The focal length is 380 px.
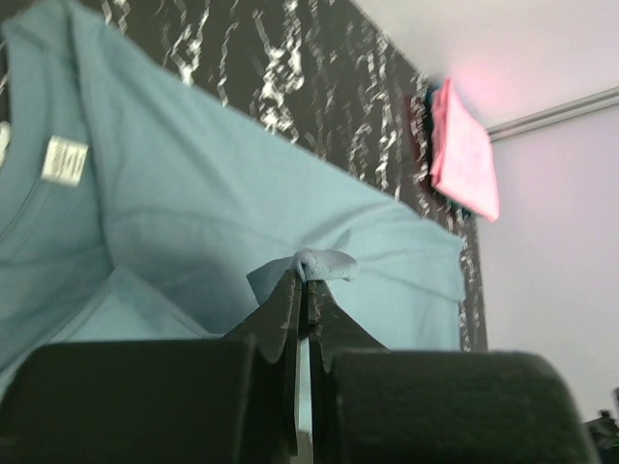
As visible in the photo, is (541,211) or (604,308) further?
(541,211)

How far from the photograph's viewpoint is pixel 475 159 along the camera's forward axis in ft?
2.50

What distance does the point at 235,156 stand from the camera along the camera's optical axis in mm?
343

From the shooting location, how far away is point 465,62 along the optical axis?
27.24 inches

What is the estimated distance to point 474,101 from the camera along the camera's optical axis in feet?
2.64

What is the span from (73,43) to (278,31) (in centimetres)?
23.6

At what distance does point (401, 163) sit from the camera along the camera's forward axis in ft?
1.98

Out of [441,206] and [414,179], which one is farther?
[441,206]

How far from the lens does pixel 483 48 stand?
656 millimetres

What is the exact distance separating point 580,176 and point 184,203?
2.679 ft

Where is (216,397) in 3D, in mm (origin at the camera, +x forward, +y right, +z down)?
(32, -8, 14)

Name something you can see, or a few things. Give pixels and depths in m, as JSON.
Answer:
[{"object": "neck label", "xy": [66, 159], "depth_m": 0.241}, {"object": "blue cloth", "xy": [324, 263], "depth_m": 0.142}]

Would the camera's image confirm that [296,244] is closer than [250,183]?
No

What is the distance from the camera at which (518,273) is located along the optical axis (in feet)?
2.65

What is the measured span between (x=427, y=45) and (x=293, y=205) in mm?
459

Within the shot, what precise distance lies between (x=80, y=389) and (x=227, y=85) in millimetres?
365

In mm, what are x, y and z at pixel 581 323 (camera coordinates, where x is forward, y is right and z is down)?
(718, 522, 169)

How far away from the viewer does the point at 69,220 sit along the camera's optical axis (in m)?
0.24
